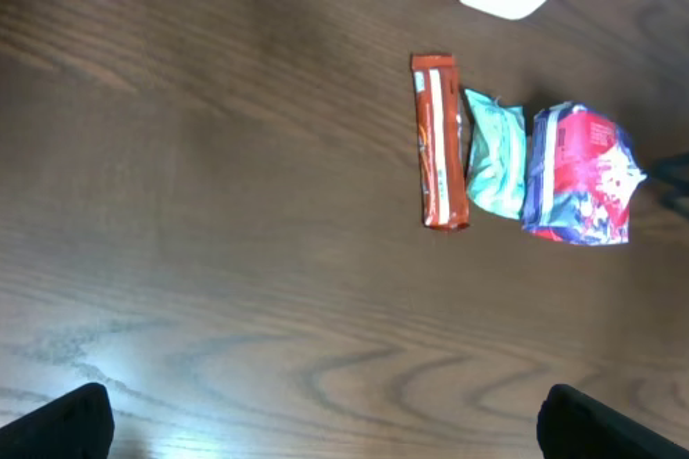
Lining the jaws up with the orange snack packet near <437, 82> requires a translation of 0.114 meters right and 0.026 meters up.
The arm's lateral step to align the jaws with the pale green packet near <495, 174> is 0.174 meters right.
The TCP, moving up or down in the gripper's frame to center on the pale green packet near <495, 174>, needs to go 0.057 meters down.
